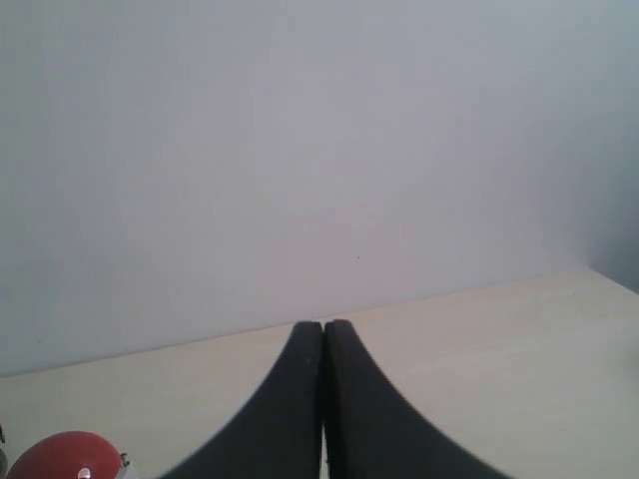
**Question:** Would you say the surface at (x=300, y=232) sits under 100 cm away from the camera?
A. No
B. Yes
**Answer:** B

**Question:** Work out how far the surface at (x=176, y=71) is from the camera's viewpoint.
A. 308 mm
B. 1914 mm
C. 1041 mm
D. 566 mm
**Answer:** D

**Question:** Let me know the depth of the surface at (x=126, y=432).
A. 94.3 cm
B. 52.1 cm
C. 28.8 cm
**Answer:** B

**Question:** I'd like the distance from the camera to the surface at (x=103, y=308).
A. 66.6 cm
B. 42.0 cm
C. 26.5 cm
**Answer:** A

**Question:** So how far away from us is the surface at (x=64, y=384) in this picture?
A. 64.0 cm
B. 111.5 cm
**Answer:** A

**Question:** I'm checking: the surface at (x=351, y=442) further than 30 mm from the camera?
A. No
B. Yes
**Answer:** B

